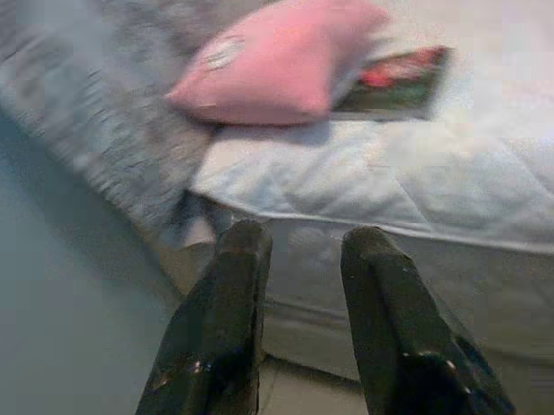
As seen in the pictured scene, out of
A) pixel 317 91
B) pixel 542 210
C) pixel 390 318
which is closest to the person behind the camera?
pixel 390 318

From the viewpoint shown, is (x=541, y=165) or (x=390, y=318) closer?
(x=390, y=318)

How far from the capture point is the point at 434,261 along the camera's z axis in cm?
47.7

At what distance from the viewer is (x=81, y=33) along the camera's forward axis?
1.631ft

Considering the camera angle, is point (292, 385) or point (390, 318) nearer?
point (390, 318)

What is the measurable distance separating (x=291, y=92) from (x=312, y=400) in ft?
2.25

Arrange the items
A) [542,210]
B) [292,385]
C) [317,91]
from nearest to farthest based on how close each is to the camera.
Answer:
[542,210]
[317,91]
[292,385]

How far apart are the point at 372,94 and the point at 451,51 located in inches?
7.09

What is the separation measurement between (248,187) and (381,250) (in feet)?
1.61

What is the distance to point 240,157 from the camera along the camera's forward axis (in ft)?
1.96

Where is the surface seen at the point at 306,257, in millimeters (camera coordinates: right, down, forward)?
(49, 81, 594)

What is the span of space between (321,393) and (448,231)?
576 millimetres

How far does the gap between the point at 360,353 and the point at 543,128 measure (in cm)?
47.3

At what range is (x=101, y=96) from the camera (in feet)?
1.66

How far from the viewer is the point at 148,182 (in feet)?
1.74

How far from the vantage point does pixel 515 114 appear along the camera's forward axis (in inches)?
18.20

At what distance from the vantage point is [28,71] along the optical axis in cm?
47.9

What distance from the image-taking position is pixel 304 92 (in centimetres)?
51.6

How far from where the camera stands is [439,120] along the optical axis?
501 mm

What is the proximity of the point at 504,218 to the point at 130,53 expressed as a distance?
548mm

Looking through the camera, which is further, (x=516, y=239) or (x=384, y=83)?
(x=384, y=83)

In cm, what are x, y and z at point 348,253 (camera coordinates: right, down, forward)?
(1.8, 1.1, 9.1)

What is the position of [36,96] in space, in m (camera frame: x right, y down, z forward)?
(-0.317, -0.146, 0.484)
